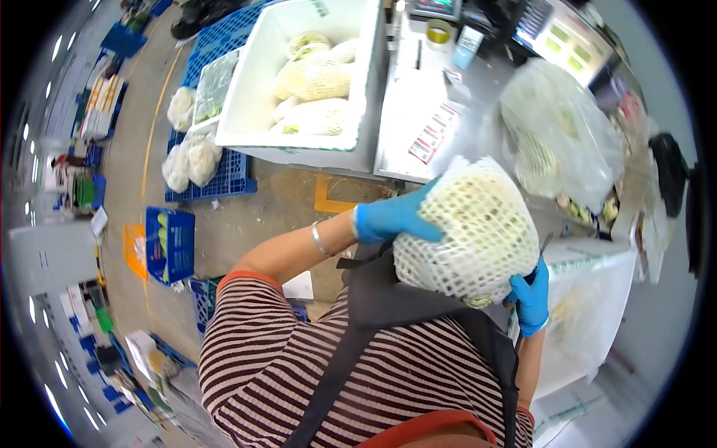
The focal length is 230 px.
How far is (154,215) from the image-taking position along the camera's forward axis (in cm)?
146.5

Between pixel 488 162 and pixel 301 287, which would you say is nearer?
pixel 488 162

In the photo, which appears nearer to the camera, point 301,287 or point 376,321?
point 376,321

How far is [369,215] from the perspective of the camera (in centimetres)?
32.8

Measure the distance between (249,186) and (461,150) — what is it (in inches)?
55.66

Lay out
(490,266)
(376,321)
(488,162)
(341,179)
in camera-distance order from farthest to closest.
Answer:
(341,179), (488,162), (490,266), (376,321)

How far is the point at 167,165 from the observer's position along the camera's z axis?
1.327 m

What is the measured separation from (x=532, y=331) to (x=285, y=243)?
42.7 cm

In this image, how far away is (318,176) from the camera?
158.8 cm

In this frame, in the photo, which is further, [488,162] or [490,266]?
[488,162]

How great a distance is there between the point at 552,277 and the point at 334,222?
468 millimetres

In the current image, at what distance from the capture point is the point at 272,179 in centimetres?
160.7

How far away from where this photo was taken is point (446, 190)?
11.28 inches

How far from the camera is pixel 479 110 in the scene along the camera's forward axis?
26.27 inches

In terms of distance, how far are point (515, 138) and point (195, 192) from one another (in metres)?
2.038

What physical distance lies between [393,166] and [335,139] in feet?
0.717

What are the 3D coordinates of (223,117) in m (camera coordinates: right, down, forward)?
(-0.397, -0.318, 0.567)

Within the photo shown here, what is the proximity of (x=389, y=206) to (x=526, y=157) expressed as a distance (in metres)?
0.513

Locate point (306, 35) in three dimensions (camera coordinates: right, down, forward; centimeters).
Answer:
(-19.2, -75.1, 68.3)

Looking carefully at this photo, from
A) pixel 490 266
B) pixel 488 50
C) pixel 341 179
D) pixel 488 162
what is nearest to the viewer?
pixel 490 266

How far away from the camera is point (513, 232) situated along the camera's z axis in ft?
0.771

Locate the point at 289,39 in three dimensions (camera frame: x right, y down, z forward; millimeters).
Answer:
(-266, -753, 697)

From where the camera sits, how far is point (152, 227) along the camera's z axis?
151.9 centimetres
